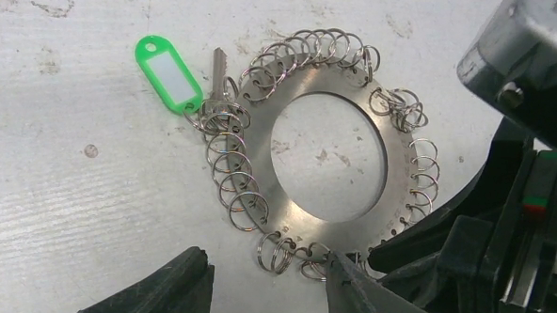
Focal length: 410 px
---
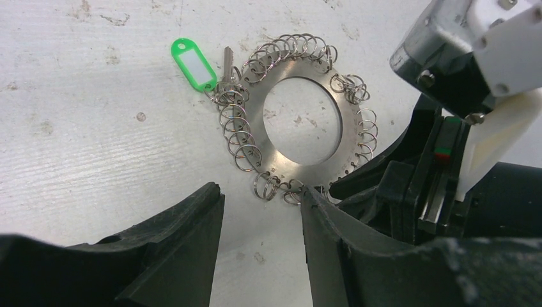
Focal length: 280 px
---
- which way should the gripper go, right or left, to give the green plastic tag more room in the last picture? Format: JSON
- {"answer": "right"}
